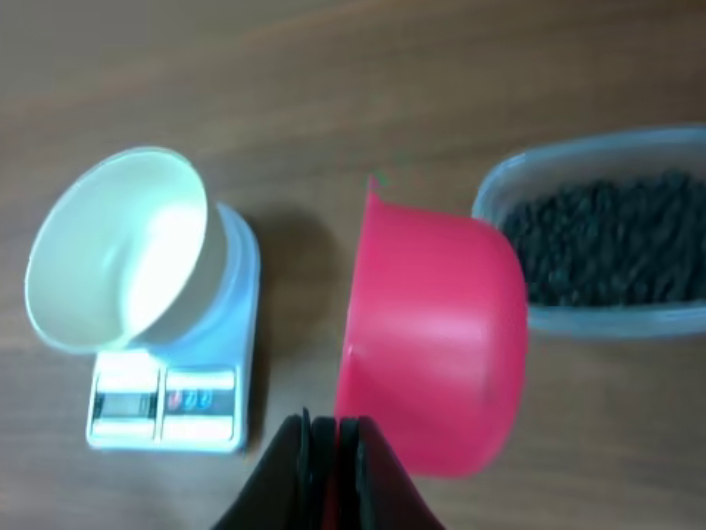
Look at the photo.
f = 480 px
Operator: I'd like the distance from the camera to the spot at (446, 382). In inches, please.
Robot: About 4.3 inches
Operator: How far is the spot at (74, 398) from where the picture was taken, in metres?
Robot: About 0.433 metres
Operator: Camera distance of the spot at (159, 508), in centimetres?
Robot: About 36.9 centimetres
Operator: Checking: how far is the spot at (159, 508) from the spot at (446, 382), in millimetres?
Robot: About 353 millimetres
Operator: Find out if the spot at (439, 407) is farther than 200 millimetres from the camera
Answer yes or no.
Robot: No
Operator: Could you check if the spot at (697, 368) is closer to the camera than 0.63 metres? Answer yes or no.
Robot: Yes
